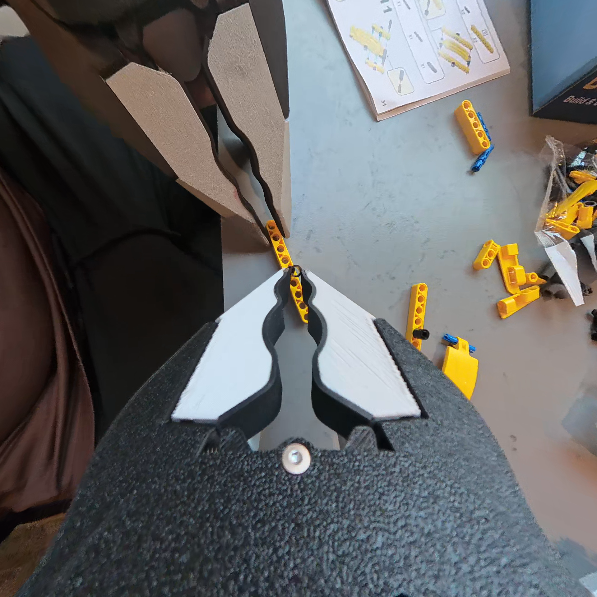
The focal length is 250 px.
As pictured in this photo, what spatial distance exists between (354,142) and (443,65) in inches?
3.84

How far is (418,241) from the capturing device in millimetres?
187

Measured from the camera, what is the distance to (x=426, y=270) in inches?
7.37

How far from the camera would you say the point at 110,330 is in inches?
8.84

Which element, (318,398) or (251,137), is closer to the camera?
(318,398)

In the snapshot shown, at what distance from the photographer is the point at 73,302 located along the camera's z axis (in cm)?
22.3

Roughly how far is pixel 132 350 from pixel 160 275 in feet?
0.243

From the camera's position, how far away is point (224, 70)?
0.350 feet

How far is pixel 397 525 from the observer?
4.3 cm

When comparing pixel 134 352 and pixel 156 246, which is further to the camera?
pixel 156 246

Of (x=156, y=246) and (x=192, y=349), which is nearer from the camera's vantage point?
(x=192, y=349)

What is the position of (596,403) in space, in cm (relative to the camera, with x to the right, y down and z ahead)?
(24.1, 8.5, 20.2)

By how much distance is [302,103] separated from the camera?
0.179m

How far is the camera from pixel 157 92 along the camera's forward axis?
10.4 cm

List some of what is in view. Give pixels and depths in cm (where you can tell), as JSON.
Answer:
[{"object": "small black pin", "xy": [295, 270]}, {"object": "blue box", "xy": [563, 55], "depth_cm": 18.1}]

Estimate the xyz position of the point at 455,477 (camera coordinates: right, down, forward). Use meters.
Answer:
(0.033, 0.037, 0.052)

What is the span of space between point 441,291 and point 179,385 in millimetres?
186

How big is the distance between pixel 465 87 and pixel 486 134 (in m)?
0.042
